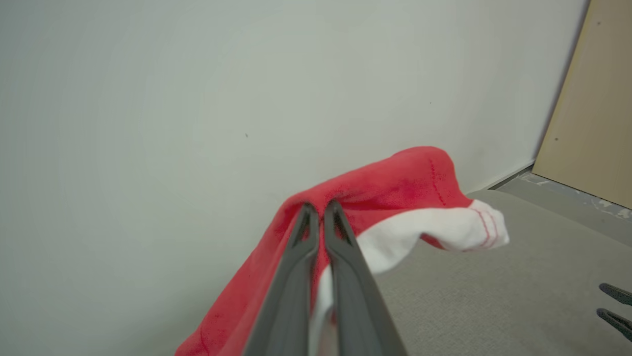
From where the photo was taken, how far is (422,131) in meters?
0.58

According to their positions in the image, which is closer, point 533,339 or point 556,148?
point 533,339

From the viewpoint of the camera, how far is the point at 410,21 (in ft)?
1.49

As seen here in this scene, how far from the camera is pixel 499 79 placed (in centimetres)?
62.8

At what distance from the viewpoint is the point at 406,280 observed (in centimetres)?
48.1

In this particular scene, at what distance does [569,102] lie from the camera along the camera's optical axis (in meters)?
0.82

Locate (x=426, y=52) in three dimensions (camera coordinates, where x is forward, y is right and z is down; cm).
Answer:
(49.9, 22.3, -25.2)

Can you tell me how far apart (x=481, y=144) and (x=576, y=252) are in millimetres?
328

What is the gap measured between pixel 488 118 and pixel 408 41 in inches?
14.62

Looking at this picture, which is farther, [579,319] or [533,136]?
[533,136]

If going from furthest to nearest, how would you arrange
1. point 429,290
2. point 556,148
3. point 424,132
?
point 556,148, point 424,132, point 429,290

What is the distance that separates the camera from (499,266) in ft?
1.64

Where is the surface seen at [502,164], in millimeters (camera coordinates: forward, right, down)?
(808, 602, -45)

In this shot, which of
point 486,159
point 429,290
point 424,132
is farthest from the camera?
point 486,159

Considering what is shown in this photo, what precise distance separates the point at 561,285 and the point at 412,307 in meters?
0.29

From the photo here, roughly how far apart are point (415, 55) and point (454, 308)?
0.47m

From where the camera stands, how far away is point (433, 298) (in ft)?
1.45

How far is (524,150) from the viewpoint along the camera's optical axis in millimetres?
834

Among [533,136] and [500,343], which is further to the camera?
[533,136]

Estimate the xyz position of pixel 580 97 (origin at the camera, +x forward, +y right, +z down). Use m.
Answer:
(0.823, 0.912, -0.277)

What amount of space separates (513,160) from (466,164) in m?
0.25

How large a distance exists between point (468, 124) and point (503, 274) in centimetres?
36.5

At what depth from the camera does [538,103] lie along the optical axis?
2.483 ft
